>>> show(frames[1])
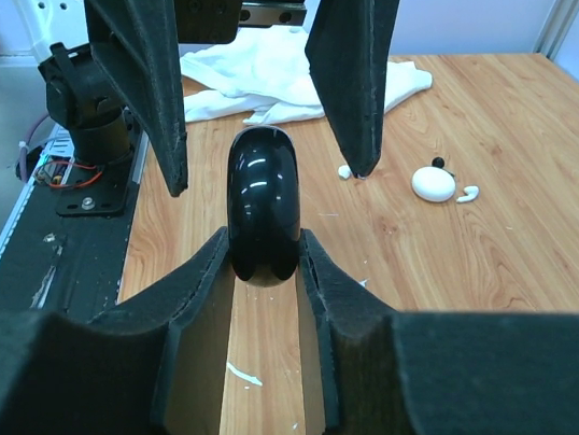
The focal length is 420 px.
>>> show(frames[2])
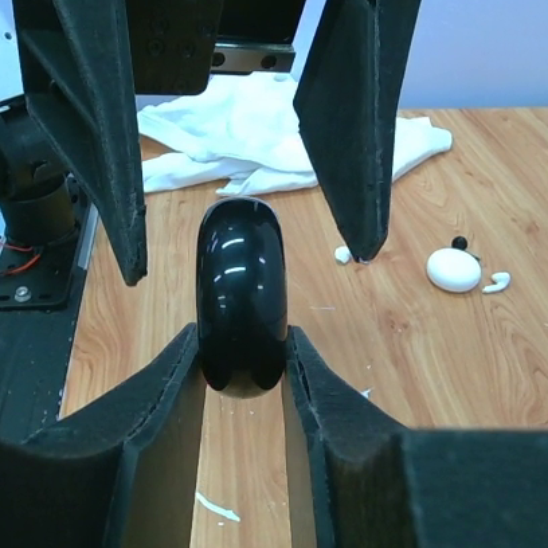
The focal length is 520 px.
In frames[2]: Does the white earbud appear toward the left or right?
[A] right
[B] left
[A] right
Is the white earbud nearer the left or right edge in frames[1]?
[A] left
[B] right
[B] right
